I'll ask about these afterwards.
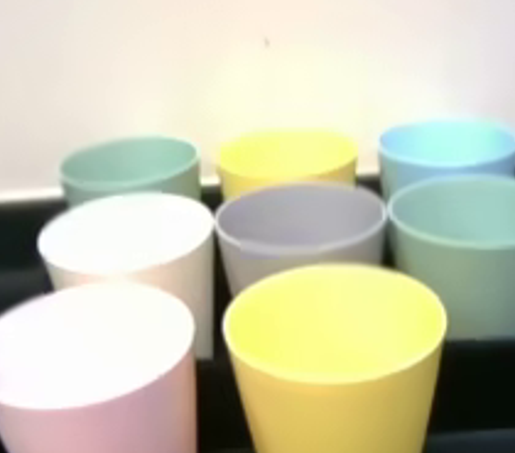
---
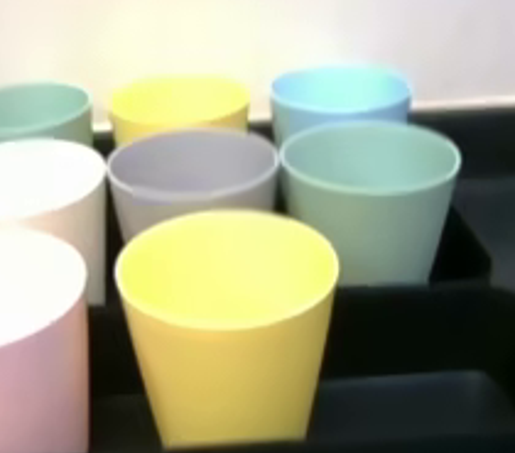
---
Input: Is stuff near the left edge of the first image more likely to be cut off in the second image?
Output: yes
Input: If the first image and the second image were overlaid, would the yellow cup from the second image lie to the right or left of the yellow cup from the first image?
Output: left
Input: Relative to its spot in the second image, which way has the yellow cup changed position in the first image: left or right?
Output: right
